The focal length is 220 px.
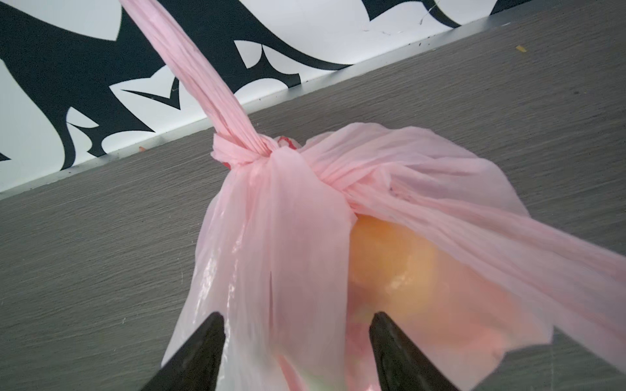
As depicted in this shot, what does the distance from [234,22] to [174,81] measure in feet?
0.365

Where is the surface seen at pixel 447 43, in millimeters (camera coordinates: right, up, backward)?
(186, 185, -283)

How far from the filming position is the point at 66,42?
23.2cm

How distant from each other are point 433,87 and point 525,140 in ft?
0.353

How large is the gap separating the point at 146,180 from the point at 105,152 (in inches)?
4.78

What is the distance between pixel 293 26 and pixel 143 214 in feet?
0.989

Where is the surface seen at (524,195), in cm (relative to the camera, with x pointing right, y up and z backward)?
(21.3, 0.1, -21.0)

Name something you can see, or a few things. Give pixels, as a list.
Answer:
- knot (244, 154)

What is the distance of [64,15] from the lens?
0.702 feet

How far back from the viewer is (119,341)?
25.4 centimetres

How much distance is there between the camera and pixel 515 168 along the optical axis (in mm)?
219

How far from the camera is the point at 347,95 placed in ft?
0.953

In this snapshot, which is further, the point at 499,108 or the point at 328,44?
the point at 328,44

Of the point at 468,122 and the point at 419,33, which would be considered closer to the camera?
the point at 468,122

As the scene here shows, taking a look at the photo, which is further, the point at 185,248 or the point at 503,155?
the point at 185,248

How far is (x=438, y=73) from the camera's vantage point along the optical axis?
0.271m

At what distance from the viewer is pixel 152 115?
0.327 metres

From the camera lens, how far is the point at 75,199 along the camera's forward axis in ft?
1.118
